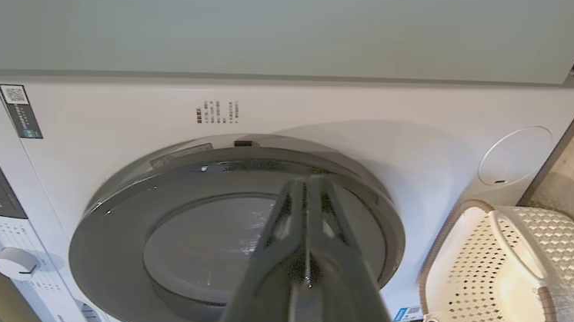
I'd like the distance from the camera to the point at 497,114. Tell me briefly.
About 0.446 meters from the camera.
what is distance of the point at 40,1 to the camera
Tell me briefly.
0.309 meters, roughly.
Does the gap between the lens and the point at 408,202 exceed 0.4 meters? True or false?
true
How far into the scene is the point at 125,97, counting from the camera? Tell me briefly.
I'd say 0.376 meters.
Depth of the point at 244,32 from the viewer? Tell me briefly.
About 0.346 meters.
